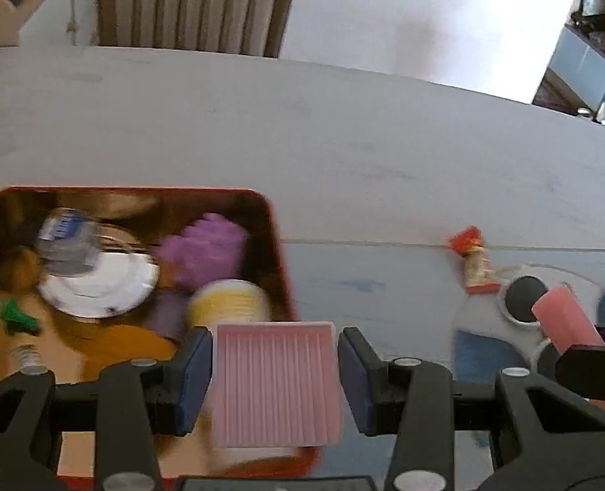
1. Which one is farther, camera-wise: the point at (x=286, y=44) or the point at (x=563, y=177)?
The point at (x=286, y=44).
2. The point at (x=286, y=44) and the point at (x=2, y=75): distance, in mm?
869 mm.
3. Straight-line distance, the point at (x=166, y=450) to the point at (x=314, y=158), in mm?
299 mm.
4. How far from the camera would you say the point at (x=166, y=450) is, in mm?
248 mm.
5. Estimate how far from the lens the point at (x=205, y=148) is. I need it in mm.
439 mm.
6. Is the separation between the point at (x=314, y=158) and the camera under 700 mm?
Yes.
